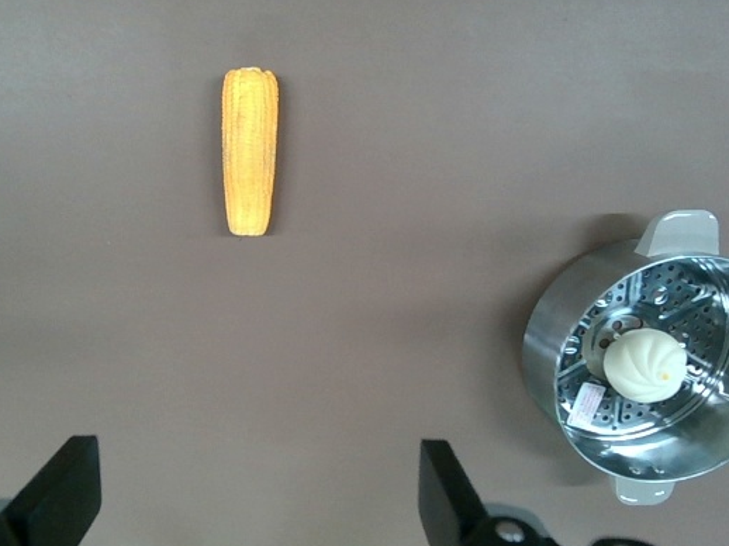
Before I do anything, I need to know how wide the corn at 248,89 is. Report lengths in mm. No need to be exact.
roughly 48 millimetres
Find the distance between the corn at 248,89 and the camera. Report lengths in mm. No need to be exact.
roughly 481 millimetres
How big is the corn at 248,89 along its longest side (mm)? No need to be exact.
roughly 153 millimetres
